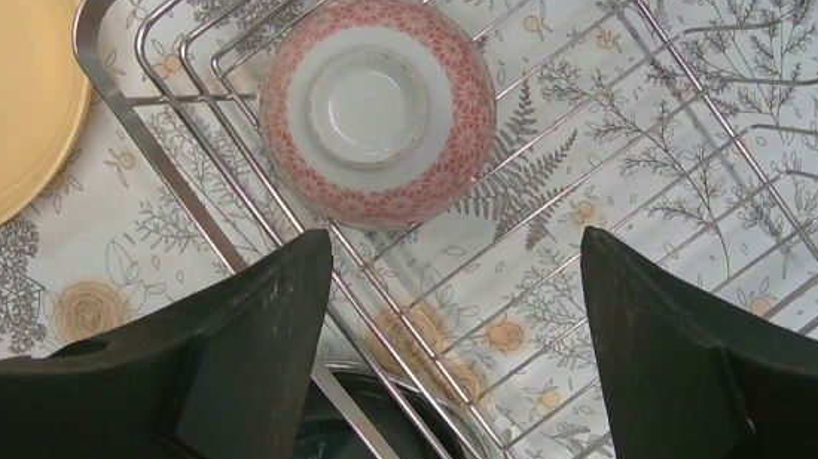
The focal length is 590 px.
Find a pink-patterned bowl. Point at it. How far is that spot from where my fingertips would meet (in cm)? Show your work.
Where the fingertips would meet: at (454, 242), depth ≈ 14.9 cm
Pink-patterned bowl: at (378, 100), depth ≈ 23.2 cm
Ahead = object depth − fingertip depth = 23.2 − 14.9 = 8.3 cm
Right of the fingertips ≈ -3.1 cm
Down from the fingertips ≈ -4.6 cm
Distance = √(ahead² + right² + down²) = √(8.3² + (-3.1)² + (-4.6)²) = 10.0 cm
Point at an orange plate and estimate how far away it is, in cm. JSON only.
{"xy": [34, 82], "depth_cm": 30.4}
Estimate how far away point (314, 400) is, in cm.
30.0
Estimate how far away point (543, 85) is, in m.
0.321
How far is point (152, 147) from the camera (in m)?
0.210
